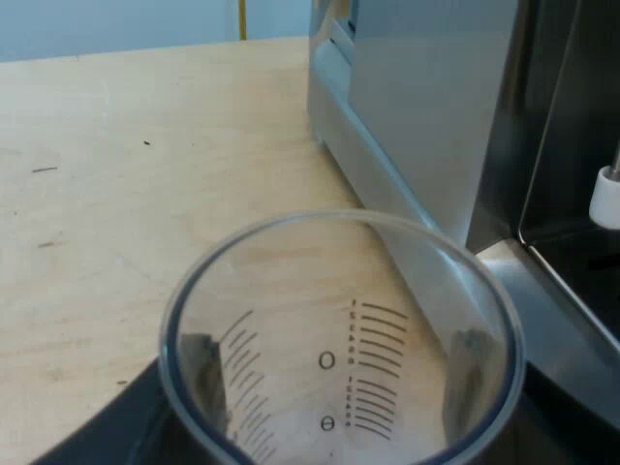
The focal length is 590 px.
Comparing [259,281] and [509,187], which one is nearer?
[259,281]

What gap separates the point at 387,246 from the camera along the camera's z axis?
105 mm

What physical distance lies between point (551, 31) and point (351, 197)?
0.156 meters

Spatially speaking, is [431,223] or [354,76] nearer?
[431,223]

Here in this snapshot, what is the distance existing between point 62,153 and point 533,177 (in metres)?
0.250

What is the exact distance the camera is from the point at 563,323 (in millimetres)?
171

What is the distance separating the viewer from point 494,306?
9.3 cm

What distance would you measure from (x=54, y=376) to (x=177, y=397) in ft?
0.488

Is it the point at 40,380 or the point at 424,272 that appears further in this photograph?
the point at 40,380

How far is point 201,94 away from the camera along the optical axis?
1.238ft

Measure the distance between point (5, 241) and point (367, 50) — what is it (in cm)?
18.2

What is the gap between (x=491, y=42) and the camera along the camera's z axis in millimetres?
163

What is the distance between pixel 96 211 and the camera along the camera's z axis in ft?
0.941

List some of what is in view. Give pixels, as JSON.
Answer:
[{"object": "clear measuring glass", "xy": [339, 291]}, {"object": "white-tipped steam wand", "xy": [608, 199]}]

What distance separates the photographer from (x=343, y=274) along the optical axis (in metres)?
0.109

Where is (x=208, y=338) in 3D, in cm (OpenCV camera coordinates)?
(-1.9, 1.6, 10.3)

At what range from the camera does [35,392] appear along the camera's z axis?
0.211 m

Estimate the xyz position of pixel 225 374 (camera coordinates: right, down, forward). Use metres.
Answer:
(-0.018, 0.024, 0.111)
